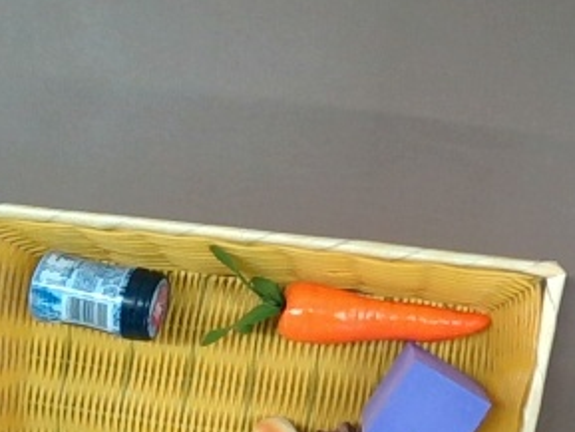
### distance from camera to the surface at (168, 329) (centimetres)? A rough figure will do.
roughly 56cm

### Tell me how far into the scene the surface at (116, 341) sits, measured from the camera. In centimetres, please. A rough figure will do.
roughly 56cm

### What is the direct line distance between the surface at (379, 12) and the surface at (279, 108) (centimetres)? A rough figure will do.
roughly 9cm

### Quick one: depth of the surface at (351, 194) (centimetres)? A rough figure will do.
roughly 54cm

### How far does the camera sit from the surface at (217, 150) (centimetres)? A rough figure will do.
roughly 55cm

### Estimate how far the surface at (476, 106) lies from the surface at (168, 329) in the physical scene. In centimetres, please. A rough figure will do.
roughly 27cm

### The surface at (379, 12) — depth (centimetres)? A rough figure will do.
roughly 54cm

